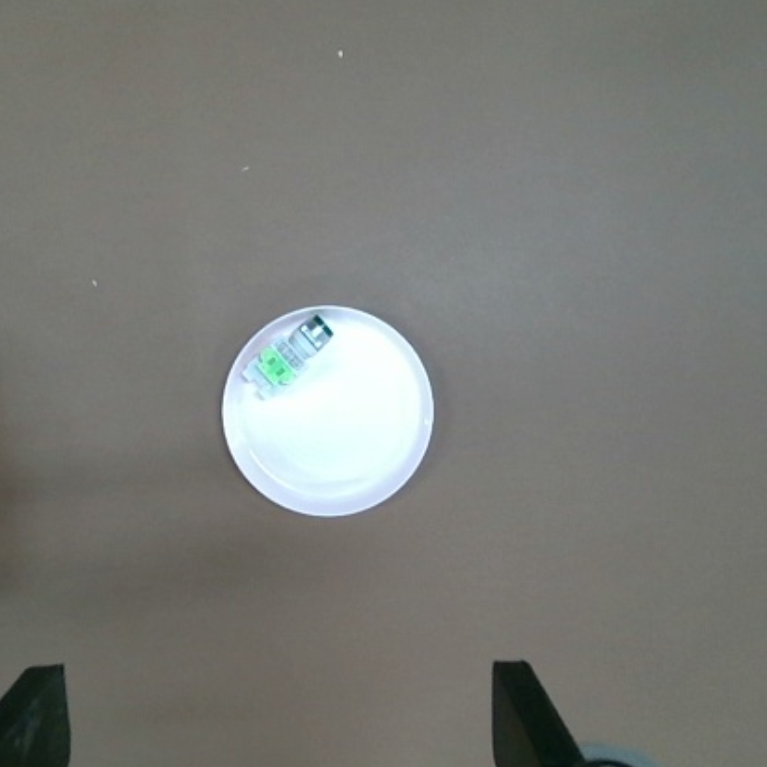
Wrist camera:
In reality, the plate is 185 millimetres wide.
